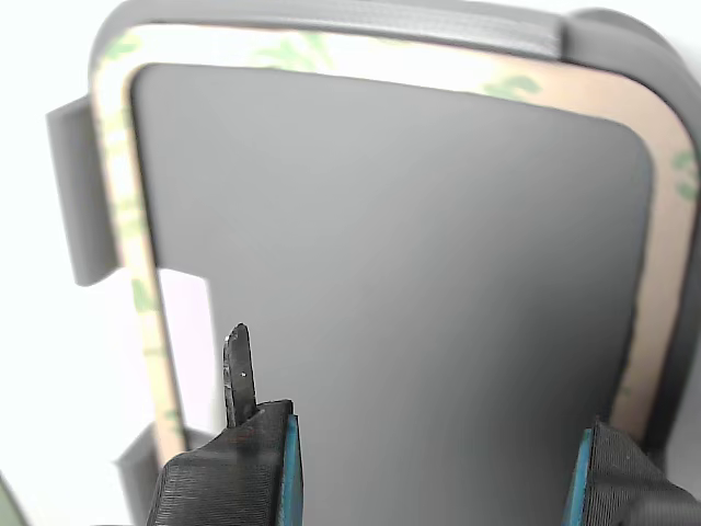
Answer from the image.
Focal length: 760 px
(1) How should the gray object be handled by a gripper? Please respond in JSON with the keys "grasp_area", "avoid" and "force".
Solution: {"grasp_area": "outer gray rim", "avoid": "pale strip with green markings", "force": "gentle"}
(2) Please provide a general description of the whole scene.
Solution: A gray object with rounded corners fills most of the view, and a pale strip with green markings runs along its edge. The surroundings are very bright and white, particularly on the left. Dark gripper jaws with blue inner faces are visible at the bottom.
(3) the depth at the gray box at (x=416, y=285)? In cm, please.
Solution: 19.6
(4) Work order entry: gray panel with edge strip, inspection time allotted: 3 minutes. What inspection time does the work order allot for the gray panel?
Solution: The work order allots an inspection time of 3 minutes.
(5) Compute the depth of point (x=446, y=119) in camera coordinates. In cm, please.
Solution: 17.0
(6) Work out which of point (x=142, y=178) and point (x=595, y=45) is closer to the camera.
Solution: point (x=595, y=45)
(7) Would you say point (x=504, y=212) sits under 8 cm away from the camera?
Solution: nope
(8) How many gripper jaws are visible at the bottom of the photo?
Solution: Two gripper jaws.
